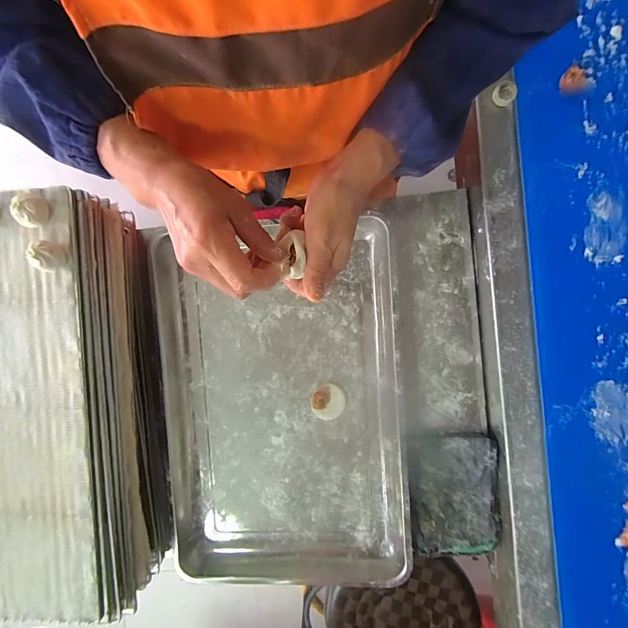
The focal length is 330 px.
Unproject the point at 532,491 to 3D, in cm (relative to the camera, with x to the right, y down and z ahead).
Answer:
(32.7, 26.6, 49.9)

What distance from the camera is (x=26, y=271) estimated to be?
449 millimetres

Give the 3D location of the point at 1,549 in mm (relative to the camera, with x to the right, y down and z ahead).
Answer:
(-432, 326, 461)

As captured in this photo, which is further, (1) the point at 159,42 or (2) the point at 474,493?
(2) the point at 474,493

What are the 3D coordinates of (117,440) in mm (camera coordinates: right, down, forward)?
(-285, 183, 483)

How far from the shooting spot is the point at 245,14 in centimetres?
18.8

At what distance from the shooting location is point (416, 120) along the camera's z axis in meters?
0.254

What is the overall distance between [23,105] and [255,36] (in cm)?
19.8

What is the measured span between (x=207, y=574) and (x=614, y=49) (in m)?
1.011

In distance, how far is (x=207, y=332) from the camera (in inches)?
22.88

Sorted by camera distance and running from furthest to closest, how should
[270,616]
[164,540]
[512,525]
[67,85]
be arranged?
[270,616] → [164,540] → [512,525] → [67,85]

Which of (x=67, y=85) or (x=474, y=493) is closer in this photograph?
(x=67, y=85)

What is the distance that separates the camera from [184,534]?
1.889 ft

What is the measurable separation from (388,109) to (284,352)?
0.401 meters

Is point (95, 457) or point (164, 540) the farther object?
point (164, 540)

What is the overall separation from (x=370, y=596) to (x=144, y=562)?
0.480 meters

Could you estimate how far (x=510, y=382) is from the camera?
49.5cm

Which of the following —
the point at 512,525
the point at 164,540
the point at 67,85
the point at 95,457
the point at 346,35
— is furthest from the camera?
the point at 164,540

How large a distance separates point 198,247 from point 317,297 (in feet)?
0.334

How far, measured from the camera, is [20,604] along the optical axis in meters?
0.459

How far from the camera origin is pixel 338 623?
0.715 metres

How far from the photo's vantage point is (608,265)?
0.468 metres

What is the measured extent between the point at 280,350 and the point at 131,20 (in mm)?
447
